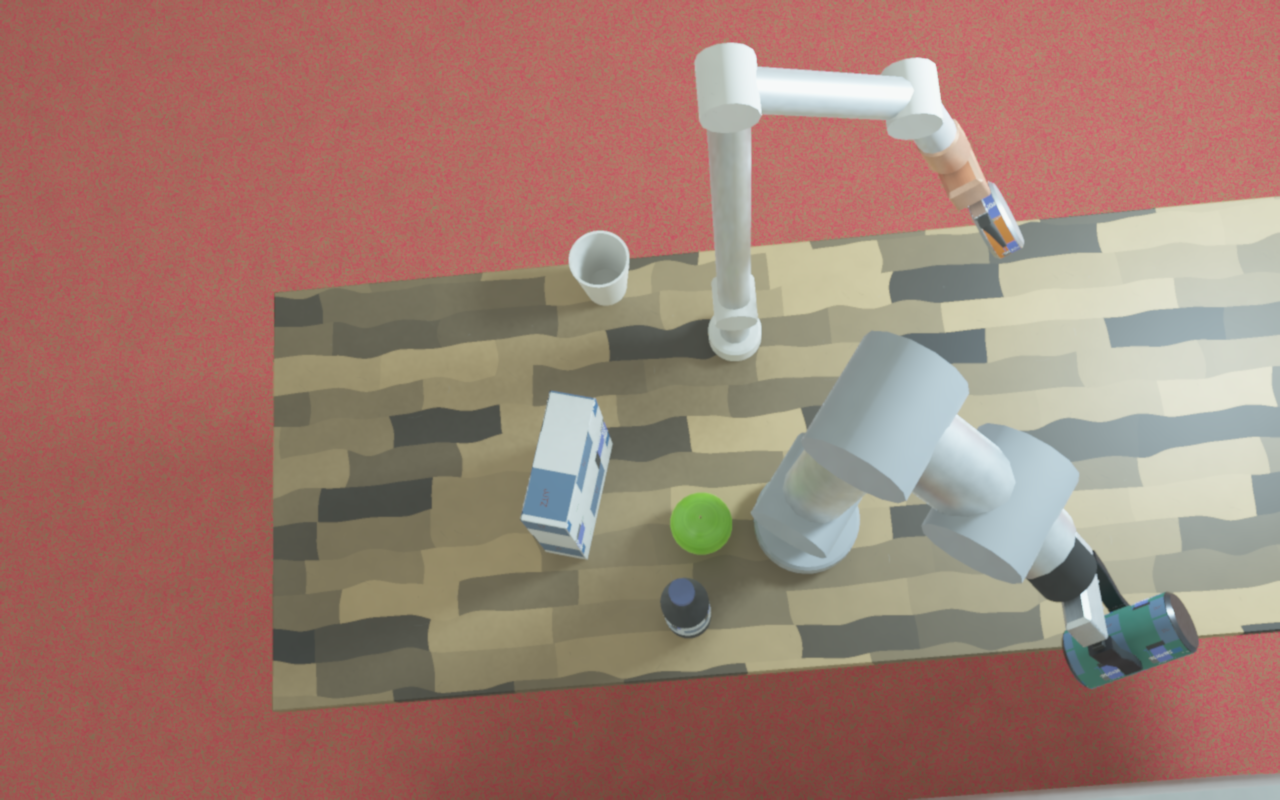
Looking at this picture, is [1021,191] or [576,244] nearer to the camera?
[576,244]

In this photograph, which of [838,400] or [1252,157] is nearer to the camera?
[838,400]

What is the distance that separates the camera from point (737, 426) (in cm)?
184.9

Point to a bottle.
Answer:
(686, 607)

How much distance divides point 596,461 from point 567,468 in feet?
0.410

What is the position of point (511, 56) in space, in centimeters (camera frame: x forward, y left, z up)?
(282.6, 27.0, 72.2)

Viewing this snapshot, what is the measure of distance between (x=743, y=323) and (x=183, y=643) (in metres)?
1.383

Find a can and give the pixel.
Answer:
[1139,635]

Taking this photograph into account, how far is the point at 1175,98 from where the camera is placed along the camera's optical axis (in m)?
2.691

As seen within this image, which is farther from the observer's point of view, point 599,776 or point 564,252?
point 564,252

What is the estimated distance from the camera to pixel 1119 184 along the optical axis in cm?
264.9

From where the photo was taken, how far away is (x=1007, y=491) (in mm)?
1232

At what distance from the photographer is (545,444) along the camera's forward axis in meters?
1.627

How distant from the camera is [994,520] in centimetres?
123.0

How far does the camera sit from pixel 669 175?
2.723 metres

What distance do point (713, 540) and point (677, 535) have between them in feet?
0.158

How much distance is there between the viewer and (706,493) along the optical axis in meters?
1.771

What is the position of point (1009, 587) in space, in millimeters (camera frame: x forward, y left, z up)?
(1762, -485, -246)

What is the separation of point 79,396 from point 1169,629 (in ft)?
7.004
